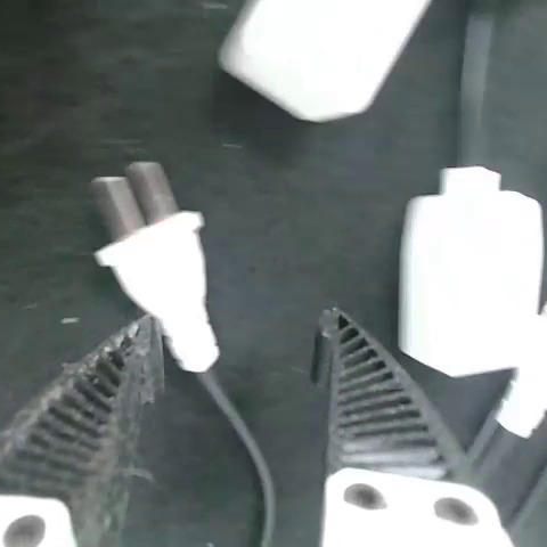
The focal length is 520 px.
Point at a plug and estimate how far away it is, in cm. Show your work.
Position in the image: (155, 255)
Edges: (115, 273), (204, 263)
Size in pixels = √((204 - 115)² + (273 - 263)²) = 90 px
Real size ≈ 2.1 cm
Depth = focal length × real size / size in pixels = 520 × 2.1 / 90 = 12.1 cm
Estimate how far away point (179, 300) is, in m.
0.125
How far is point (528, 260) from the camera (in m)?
0.142
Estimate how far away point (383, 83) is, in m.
0.137
